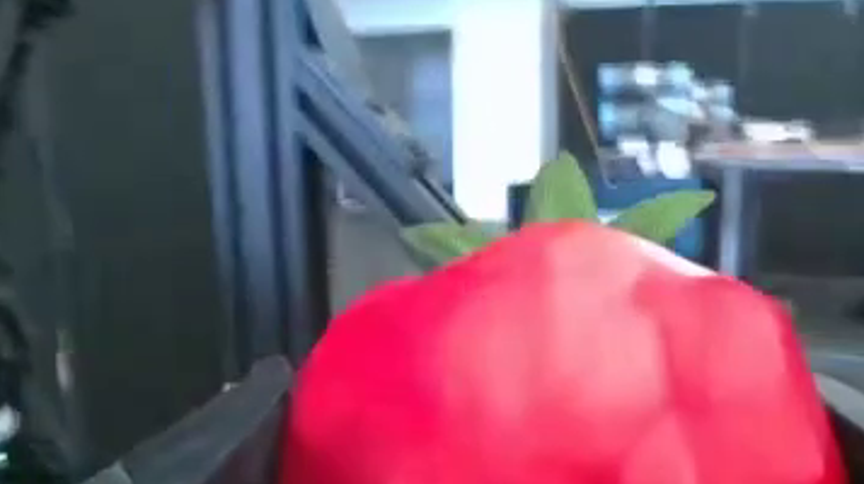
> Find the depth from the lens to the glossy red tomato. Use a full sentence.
The camera is separated from the glossy red tomato by 78mm.
